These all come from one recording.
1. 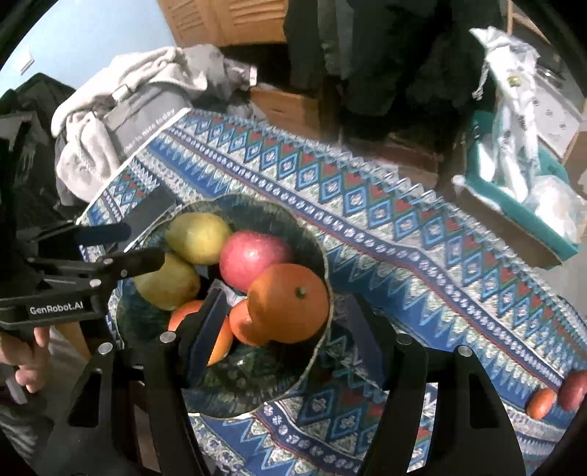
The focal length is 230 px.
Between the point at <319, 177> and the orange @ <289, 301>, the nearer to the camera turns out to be the orange @ <289, 301>.
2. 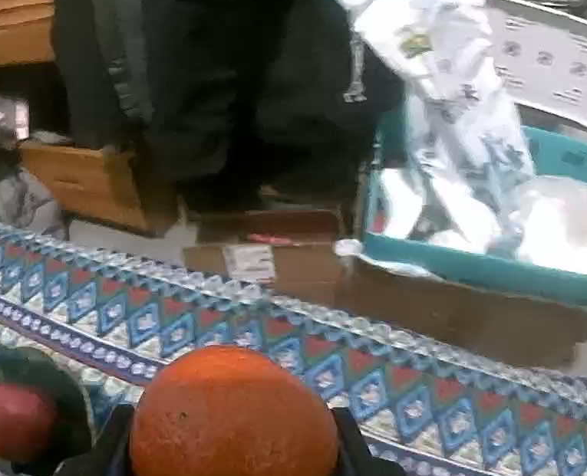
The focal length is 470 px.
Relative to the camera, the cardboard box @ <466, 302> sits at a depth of 20.5 in.
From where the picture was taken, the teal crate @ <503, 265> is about 18.5 in away.
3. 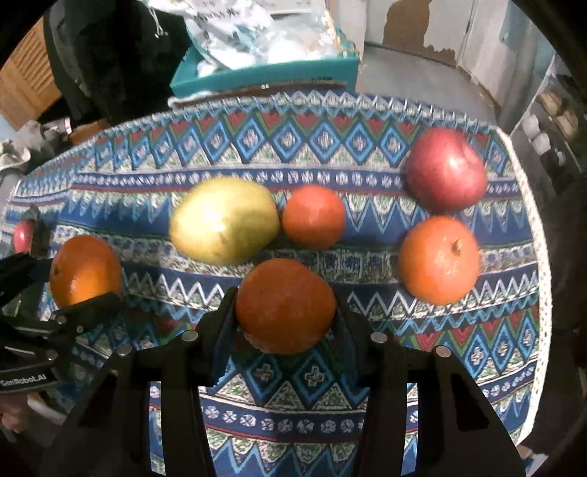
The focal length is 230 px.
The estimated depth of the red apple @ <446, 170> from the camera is 5.0 in.
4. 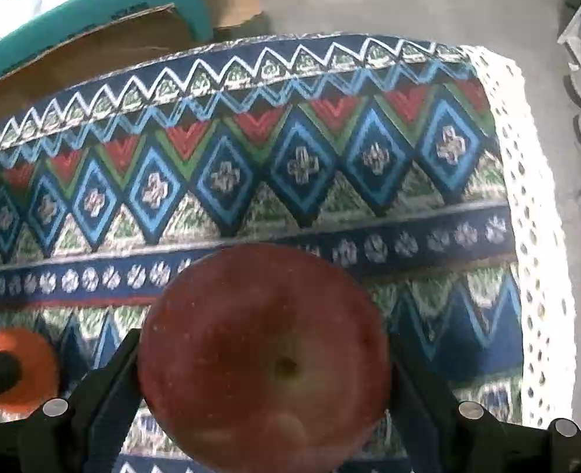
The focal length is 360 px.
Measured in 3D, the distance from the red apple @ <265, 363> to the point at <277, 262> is 1.0 in.
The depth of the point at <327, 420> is 3.1 in.
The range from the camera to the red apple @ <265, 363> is 3.1 in.
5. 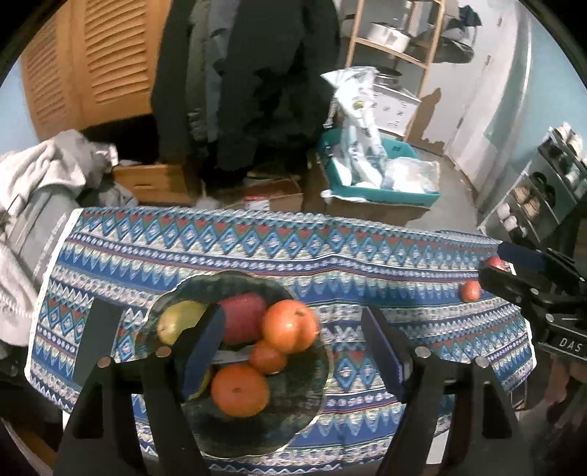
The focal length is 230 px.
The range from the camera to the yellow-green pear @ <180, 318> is 8.9 in.
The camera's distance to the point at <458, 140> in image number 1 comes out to 15.0 in.
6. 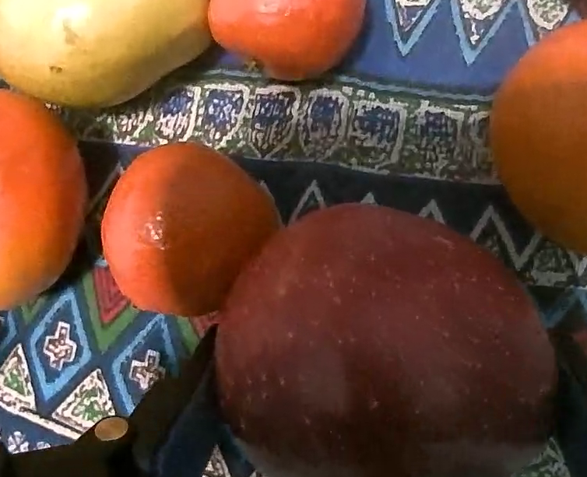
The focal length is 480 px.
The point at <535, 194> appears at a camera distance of 4.1 in.
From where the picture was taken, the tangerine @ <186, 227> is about 4.3 in away.
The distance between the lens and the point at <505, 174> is 4.4 in.
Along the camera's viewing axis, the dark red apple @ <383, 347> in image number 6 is 3.0 in out.
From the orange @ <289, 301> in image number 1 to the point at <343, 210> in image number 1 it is 6.1 in.
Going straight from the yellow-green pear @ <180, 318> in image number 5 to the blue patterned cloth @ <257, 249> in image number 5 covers 6.9 in.
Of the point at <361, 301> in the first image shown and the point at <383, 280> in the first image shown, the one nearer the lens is the point at <361, 301> in the first image shown.
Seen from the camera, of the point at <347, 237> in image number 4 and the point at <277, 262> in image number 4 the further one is the point at <347, 237> in image number 4.
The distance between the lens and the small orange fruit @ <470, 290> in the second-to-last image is 13.6 in.
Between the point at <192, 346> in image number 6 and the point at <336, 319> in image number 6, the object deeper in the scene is the point at <192, 346> in image number 6.
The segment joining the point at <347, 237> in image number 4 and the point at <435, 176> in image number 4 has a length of 2.0 in.
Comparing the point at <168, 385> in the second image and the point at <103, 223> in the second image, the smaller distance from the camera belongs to the point at <168, 385> in the second image.
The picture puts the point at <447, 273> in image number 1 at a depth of 7.5 in.
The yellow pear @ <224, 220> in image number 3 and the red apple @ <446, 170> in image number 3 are 6.2 in apart.
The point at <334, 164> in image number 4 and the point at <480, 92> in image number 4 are 3.3 in apart.
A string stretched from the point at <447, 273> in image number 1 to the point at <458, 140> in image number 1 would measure 15.9 in.
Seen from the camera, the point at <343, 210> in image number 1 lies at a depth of 10.6 in.
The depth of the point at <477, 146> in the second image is 20.0 in.
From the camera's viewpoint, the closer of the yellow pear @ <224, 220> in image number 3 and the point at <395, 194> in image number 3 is the yellow pear @ <224, 220> in image number 3.
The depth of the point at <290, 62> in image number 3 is 11.6 in.
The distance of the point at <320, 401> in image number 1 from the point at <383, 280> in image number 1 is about 5.1 in.
